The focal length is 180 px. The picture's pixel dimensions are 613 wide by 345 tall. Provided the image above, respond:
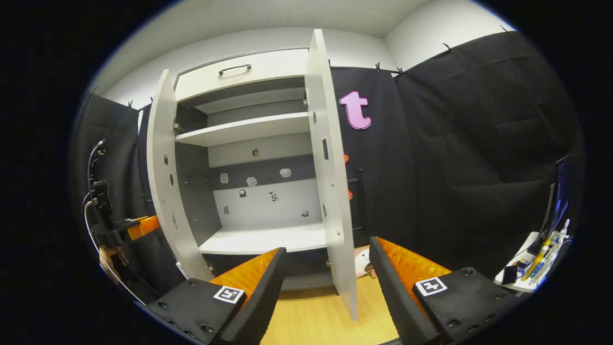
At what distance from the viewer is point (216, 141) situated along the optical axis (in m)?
0.721

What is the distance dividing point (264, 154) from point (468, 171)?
119.0 cm

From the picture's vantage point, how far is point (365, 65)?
1116 millimetres

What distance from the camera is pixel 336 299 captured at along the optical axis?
1.840 feet

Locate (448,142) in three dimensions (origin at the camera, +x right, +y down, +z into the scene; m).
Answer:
(0.909, -0.228, 0.843)

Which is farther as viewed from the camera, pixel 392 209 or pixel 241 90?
pixel 392 209

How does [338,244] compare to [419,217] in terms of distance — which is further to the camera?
[419,217]

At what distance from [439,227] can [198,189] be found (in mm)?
1492

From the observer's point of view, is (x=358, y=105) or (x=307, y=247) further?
(x=358, y=105)

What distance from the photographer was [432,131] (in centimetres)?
95.4

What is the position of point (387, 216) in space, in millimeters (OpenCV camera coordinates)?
(561, 353, 1093)

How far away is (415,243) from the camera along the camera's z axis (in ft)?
3.753

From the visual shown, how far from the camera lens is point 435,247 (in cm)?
92.8

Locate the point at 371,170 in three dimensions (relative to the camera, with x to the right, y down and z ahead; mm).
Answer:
(422, -18, 1076)

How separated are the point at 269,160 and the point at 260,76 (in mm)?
466

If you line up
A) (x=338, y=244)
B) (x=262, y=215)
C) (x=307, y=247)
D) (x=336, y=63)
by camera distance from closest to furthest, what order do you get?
(x=338, y=244)
(x=307, y=247)
(x=262, y=215)
(x=336, y=63)

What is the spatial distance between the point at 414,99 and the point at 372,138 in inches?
20.97

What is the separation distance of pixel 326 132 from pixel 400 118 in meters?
1.124

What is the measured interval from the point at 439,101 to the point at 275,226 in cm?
134.5

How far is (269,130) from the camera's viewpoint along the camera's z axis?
2.242 feet

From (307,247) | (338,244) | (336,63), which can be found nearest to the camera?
(338,244)

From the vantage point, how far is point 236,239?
65.9cm

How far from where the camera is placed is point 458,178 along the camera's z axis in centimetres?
78.7
